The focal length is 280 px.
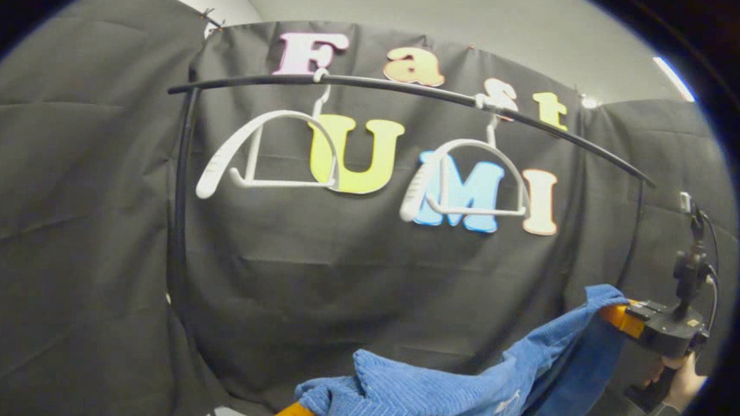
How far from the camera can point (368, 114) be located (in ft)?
3.135

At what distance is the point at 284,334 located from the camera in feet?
2.897

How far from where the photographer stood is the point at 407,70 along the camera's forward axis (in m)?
0.981

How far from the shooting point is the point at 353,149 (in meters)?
0.952

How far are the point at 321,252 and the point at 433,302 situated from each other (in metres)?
0.462

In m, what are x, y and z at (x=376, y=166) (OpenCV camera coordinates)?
(0.025, -0.166, 0.947)

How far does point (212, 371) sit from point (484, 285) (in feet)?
4.136

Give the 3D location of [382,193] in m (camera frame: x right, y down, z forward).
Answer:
(0.043, -0.055, 0.924)

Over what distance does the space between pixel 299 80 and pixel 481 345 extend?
1.194 m

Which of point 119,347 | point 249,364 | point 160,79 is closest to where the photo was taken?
point 119,347

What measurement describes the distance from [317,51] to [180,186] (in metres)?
0.905

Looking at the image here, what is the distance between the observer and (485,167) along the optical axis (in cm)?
99.6

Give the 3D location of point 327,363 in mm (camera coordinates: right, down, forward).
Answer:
(-151, 683, 900)

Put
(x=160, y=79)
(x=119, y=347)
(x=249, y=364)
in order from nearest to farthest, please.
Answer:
(x=119, y=347) → (x=160, y=79) → (x=249, y=364)

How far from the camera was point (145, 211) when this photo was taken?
706 mm

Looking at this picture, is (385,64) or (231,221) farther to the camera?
(385,64)

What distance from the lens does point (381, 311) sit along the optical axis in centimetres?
91.0

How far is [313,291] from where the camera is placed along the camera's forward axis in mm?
880

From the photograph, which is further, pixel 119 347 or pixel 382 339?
pixel 382 339

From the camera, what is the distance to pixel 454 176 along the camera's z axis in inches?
38.42

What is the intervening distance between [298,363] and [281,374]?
0.117 metres

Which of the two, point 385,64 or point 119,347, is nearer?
point 119,347

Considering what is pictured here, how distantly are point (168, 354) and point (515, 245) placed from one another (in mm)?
1452
